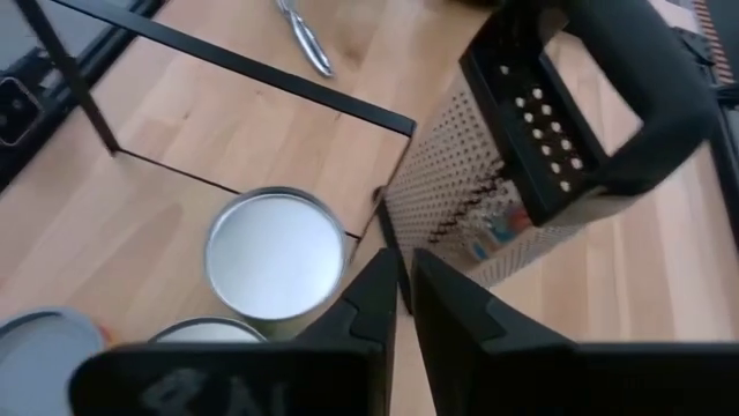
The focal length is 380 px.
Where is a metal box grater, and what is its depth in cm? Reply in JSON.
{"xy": [509, 177], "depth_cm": 19.4}
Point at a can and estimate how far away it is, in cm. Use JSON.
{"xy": [275, 255], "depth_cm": 17.8}
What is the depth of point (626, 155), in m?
0.142
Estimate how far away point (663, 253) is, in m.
0.408
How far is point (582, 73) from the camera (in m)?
0.522
